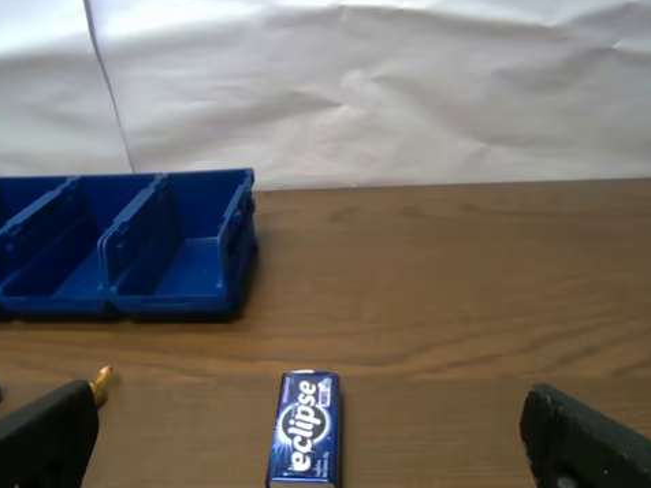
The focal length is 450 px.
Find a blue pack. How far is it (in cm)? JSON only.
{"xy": [305, 451], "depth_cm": 24.6}
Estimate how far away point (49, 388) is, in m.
0.328
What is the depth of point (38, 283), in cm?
40.9
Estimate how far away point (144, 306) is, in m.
0.367
